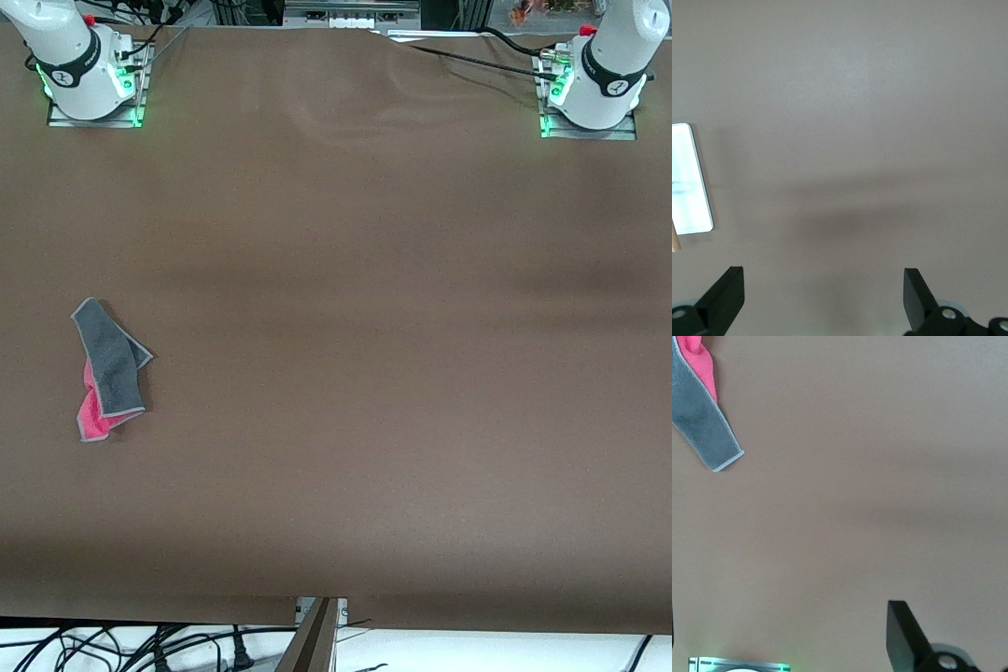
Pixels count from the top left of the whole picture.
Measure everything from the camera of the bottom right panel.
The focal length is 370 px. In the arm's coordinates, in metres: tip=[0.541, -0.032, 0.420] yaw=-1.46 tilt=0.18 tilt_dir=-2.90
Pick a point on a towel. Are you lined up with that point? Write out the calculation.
Towel: at (687, 397)
Going straight down, the gripper lands at: (790, 434)
Gap right in the image ~ -0.150 m
Gap up in the image ~ 0.060 m
Image right, in the arm's axes = (cos(yaw), sin(yaw)) = (cos(-1.46), sin(-1.46)) = (0.111, -0.994)
Image up, in the arm's axes = (-sin(yaw), cos(yaw)) = (0.994, 0.111)
Move = gap right * image right + gap up * image up = -0.150 * (0.111, -0.994) + 0.060 * (0.994, 0.111) = (0.043, 0.156) m
Target = tip + move = (0.541, -0.032) + (0.043, 0.156) = (0.584, 0.124) m
Distance to move = sqrt(0.043**2 + 0.156**2) = 0.162 m
Lined up (within 0.02 m)? 0.162 >= 0.02, so no
